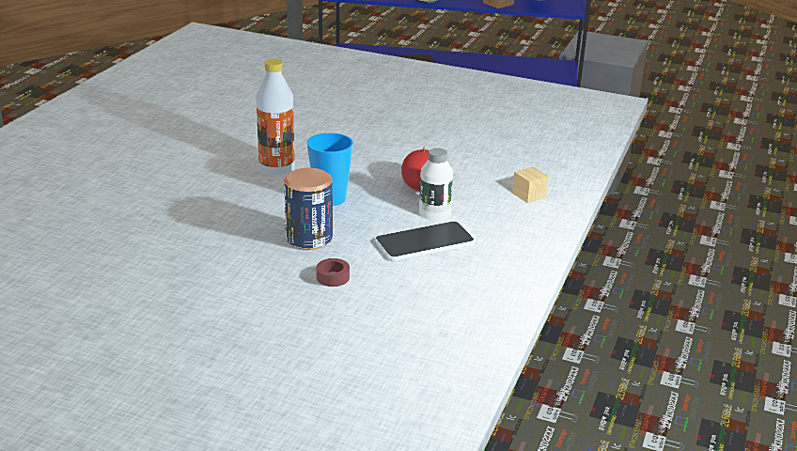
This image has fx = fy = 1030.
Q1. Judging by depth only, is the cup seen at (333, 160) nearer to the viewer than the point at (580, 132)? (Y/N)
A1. Y.

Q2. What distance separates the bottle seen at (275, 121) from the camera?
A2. 1.78 m.

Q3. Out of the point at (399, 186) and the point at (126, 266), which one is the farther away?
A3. The point at (399, 186).

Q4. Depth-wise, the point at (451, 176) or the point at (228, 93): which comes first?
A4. The point at (451, 176).

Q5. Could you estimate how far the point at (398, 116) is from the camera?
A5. 2.07 m.

